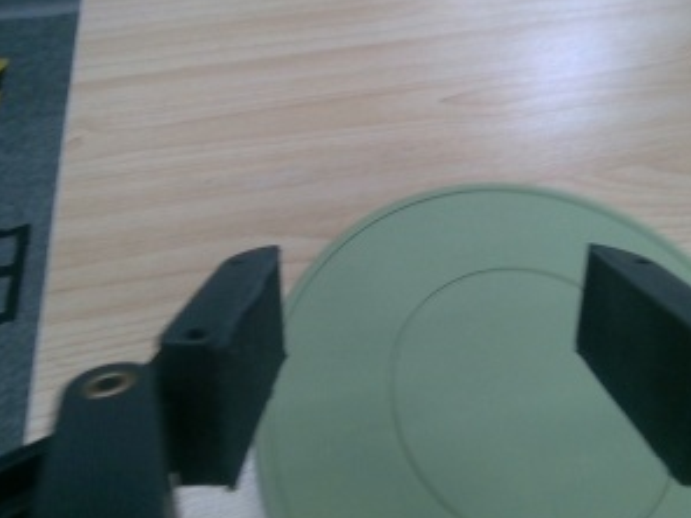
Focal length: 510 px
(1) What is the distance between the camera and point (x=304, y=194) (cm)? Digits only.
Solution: 19.8
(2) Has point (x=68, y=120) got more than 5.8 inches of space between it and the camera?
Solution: Yes.
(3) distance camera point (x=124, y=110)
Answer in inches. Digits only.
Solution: 8.9
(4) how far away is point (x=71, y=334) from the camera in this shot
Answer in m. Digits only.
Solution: 0.170
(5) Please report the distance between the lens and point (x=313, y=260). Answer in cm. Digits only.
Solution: 17.6
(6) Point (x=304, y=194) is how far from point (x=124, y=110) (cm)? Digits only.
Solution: 9.5
